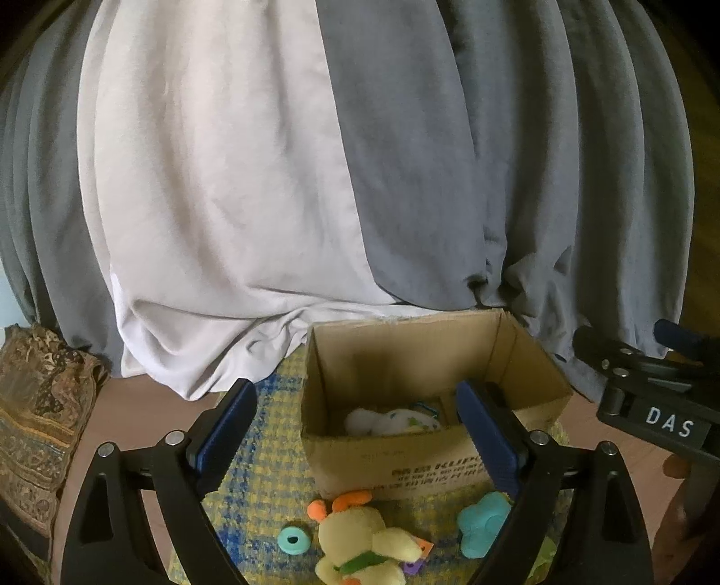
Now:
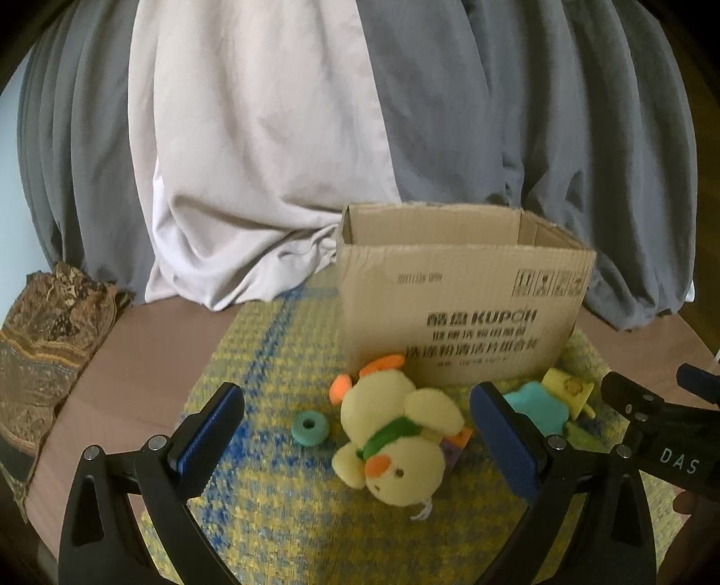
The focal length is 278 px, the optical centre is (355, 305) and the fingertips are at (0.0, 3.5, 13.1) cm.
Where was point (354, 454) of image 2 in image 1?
[332, 567]
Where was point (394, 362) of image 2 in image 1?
[363, 498]
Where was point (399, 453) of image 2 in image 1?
[367, 578]
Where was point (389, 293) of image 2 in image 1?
[354, 464]
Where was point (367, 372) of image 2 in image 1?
[338, 508]
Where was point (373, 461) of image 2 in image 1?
[347, 579]
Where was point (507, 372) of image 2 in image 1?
[472, 481]
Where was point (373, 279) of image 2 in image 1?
[337, 458]
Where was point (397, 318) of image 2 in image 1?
[363, 475]
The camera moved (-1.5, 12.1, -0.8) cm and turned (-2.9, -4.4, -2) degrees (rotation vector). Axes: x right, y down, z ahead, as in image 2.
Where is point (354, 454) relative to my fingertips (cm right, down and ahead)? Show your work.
In image 1: (332, 567)
Lens distortion: too large to triangulate
Depth by eye ≈ 19.1 cm
Right of the camera ≈ -0.1 cm
Down from the camera ≈ 11.5 cm
Offset = (right, down, depth) - fingertips = (-0.1, 11.5, 19.1) - (0.0, 3.5, 13.1) = (-0.1, 8.0, 6.0) cm
Between the fingers? no
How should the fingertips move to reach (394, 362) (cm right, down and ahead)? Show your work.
In image 1: (363, 498)
Lens distortion: too large to triangulate
Depth by eye ≈ 22.3 cm
Right of the camera ≈ 3.3 cm
Down from the camera ≈ 4.7 cm
Offset = (right, down, depth) - fingertips = (3.3, 4.7, 22.3) - (0.0, 3.5, 13.1) = (3.3, 1.2, 9.2) cm
Between the fingers? no
